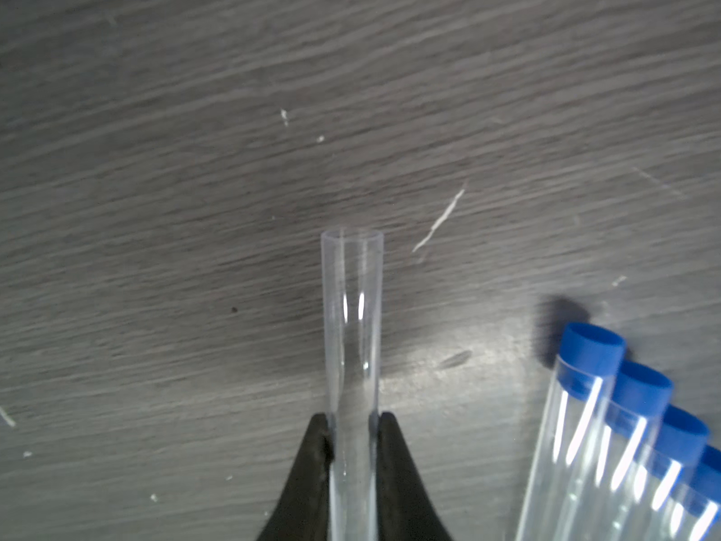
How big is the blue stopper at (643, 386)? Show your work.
Real size: about 1.5 cm
Edge pixels: (634, 413), (650, 368)
Size in the image = sqrt((650 - 634)^2 + (413 - 368)^2) = 48 px
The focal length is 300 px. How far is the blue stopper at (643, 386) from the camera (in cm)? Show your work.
Depth = focal length * real size / size in the image = 300 * 1.5 / 48 = 9.4 cm
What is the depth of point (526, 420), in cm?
11.1
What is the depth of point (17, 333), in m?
0.112
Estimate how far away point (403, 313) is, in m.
0.104
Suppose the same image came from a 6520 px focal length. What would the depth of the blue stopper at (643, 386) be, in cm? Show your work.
Depth = focal length * real size / size in the image = 6520 * 1.5 / 48 = 203.8 cm
